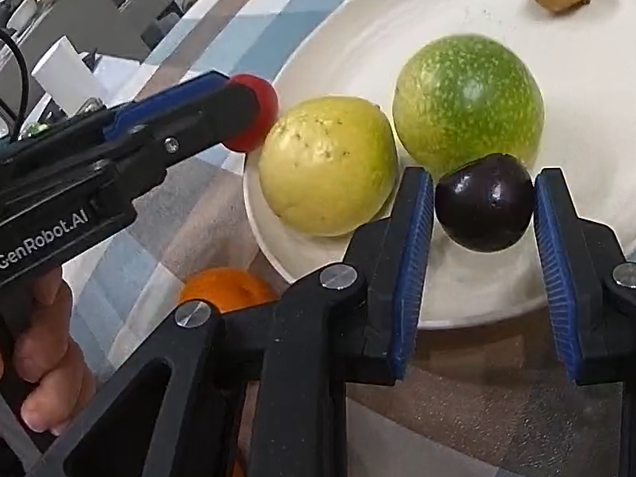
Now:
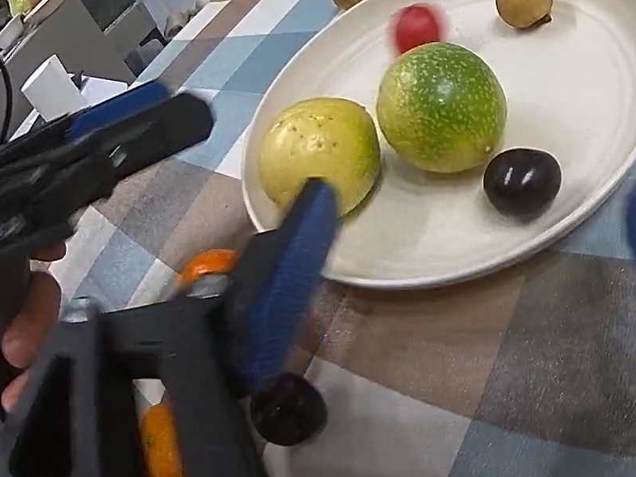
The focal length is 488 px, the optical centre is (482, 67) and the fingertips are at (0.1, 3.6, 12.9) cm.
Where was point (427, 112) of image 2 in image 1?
[452, 121]
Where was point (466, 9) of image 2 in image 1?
out of view
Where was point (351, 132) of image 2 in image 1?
[364, 139]
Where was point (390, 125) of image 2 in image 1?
[410, 133]
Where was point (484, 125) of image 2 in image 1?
[519, 136]
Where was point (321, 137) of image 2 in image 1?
[330, 145]
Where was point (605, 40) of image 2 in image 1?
out of view
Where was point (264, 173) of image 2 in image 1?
[266, 186]
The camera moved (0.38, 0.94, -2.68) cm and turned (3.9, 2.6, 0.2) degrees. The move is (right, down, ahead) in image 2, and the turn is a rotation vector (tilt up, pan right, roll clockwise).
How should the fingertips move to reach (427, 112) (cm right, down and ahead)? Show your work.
In image 1: (452, 121)
Lens distortion: small
Corrected for the turn = (452, 121) rotated by (-3.9, -2.6, -0.2) degrees = (430, 155)
Shift in y = 155 − 112 = 43 px
Pixels from centre = 155 − 67 = 88 px
Depth = (focal length × move down − pixels from centre × move ahead) ÷ shift = (488 × 0.94 − 88 × (-2.68)) ÷ 43 = (458.72 − (-235.84)) ÷ 43 = 694.56 ÷ 43 = 16.2 cm
Right of the camera = (x − centre x) × depth ÷ focal length = (427 − 482) × 16.2 ÷ 488 = -1.8 cm
Down from the camera = (y − centre y) × depth ÷ focal length = (112 − 67) × 16.2 ÷ 488 = 1.5 cm
From the fingertips = (right, down, depth) − fingertips = (-1.8, 1.5, 16.2) − (0.1, 3.6, 12.9) = (-1.9, -2.1, 3.3) cm
Would the fingertips close on that exact spot? no
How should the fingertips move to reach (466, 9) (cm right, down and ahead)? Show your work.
In image 1: out of view, so can't triangulate
Estimated depth ≈ 28.1 cm
Right of the camera = (x − centre x) × depth ÷ focal length = (466 − 482) × 28.1 ÷ 488 = -0.9 cm
Down from the camera = (y − centre y) × depth ÷ focal length = (9 − 67) × 28.1 ÷ 488 = -3.3 cm
From the fingertips = (right, down, depth) − fingertips = (-0.9, -3.3, 28.1) − (0.1, 3.6, 12.9) = (-1.0, -6.9, 15.2) cm
Would the fingertips close on that exact spot? no
